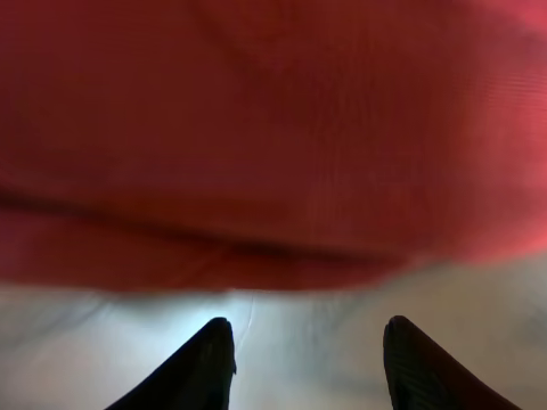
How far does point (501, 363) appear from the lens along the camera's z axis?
0.14 meters

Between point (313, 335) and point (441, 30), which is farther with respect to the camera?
point (313, 335)

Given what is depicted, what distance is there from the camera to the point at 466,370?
0.201 feet

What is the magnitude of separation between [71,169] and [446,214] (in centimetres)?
10.6

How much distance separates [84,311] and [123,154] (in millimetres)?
45

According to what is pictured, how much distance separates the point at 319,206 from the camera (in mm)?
106

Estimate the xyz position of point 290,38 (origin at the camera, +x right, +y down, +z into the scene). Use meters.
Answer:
(0.004, -0.041, 0.090)

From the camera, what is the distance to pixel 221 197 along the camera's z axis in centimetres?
10.2

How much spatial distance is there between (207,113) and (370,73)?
4.4 cm

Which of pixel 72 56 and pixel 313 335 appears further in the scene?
pixel 313 335

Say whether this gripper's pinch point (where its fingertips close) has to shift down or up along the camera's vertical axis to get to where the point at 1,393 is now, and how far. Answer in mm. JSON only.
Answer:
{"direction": "down", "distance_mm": 18}

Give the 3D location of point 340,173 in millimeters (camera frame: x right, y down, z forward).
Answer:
(19, -9, 104)

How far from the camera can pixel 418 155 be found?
0.345ft

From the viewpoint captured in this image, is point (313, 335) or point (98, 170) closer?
point (98, 170)

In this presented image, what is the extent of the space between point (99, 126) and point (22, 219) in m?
0.03

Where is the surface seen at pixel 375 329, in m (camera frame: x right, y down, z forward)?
(0.035, 0.042, 0.123)

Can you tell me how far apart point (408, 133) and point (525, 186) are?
47mm

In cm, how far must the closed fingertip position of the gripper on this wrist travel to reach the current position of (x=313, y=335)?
2.7

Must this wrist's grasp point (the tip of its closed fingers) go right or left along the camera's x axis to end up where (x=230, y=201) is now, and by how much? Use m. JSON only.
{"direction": "left", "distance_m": 0.020}

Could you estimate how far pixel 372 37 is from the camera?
9.2cm

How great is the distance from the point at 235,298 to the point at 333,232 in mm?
35

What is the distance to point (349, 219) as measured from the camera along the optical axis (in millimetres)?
108

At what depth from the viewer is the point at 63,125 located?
0.300 feet

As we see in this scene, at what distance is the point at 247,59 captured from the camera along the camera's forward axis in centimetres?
9.1

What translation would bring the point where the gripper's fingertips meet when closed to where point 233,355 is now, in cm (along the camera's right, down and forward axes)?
(-1.9, 0.7, 0.6)
